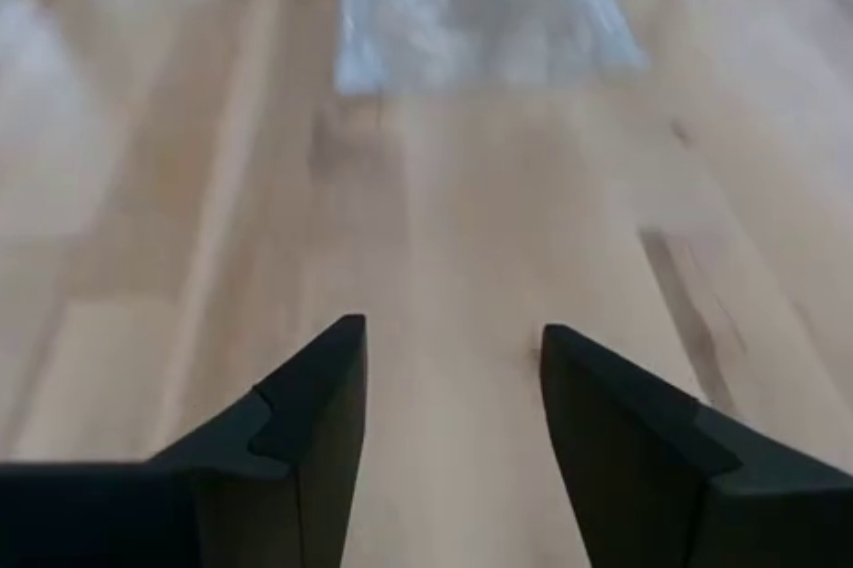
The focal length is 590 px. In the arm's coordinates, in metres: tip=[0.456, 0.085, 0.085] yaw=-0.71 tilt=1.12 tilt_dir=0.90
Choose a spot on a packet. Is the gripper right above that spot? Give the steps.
Packet: pixel (481, 0)
Where the gripper would land: (464, 508)
Gap right in the image ~ 0.029 m
Gap up in the image ~ 0.287 m
Image right, in the arm's axes = (cos(yaw), sin(yaw)) = (cos(-0.71), sin(-0.71)) = (0.758, -0.652)
Image up, in the arm's axes = (-sin(yaw), cos(yaw)) = (0.652, 0.758)
Move = gap right * image right + gap up * image up = 0.029 * (0.758, -0.652) + 0.287 * (0.652, 0.758) = (0.209, 0.199) m
Goal = tip + move = (0.456, 0.085) + (0.209, 0.199) = (0.665, 0.284) m
Length of the move = sqrt(0.209**2 + 0.199**2) = 0.289 m
Lined up (within 0.02 m)? 0.289 >= 0.02, so no
